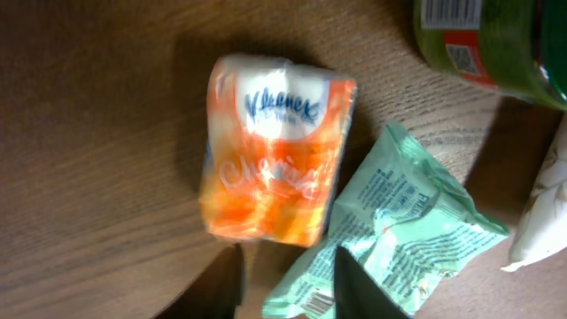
[request] Quick check: width of the packet seen at x=280, y=102?
[reply] 47 mm
[request] Let me know the length of the packet seen at x=280, y=102.
[reply] 67 mm
[request] Where along the depth axis is the green-lidded jar seen at x=493, y=41, counting from the camera?
[reply] 79 mm
